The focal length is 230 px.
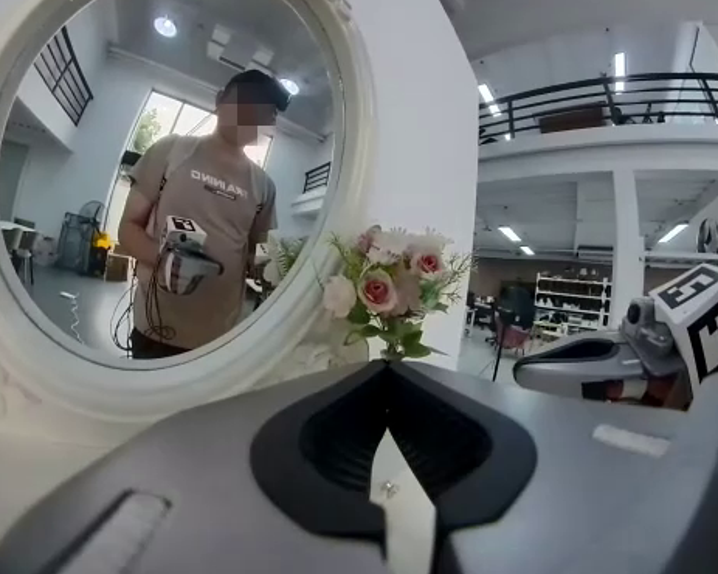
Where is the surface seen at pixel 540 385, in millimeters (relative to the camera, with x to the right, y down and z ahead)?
(142, 85, 154)

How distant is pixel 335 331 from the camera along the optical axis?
34.9 cm

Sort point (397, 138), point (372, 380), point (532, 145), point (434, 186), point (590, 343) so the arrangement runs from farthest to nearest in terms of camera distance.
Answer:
point (532, 145), point (434, 186), point (397, 138), point (590, 343), point (372, 380)

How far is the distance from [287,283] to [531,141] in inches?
117.41

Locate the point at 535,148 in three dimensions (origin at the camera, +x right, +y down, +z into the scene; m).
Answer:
(1.906, -1.459, 1.835)

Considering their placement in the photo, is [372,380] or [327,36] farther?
[327,36]

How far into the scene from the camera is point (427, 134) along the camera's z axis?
1.542 feet

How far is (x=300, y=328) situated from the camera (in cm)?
29.4

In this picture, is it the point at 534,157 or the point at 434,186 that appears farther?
the point at 534,157

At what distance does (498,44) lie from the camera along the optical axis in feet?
7.050

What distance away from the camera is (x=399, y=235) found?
0.245 metres

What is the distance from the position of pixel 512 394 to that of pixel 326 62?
1.520ft

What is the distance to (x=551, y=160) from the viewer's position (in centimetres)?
178.2

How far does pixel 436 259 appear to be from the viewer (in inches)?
9.68

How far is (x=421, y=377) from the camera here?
0.289ft

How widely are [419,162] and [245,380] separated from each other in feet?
1.669

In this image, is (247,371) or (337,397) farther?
(247,371)

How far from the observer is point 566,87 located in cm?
161.2

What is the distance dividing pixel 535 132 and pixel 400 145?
3.132 m

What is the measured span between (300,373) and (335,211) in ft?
0.755

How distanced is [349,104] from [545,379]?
420 mm

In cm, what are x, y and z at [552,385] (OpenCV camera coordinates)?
(14.9, 8.4, 14.6)

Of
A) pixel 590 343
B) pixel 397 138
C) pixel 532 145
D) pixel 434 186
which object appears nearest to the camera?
pixel 590 343
